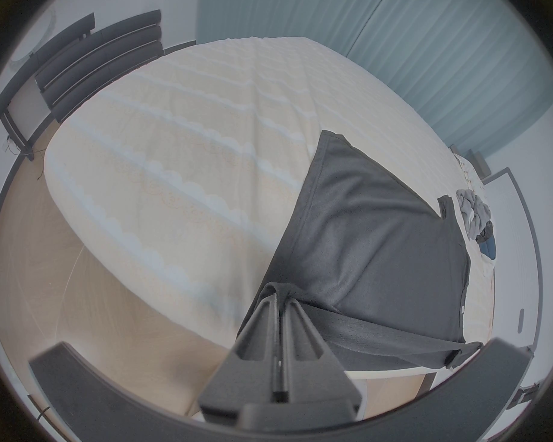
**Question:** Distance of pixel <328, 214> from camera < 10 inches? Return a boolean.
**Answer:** True

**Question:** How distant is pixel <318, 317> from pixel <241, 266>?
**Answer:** Somewhere around 3.5 inches.

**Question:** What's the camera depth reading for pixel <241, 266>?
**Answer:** Depth: 5.6 inches.

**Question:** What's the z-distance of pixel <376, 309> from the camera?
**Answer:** The camera is 6.2 inches from pixel <376, 309>.

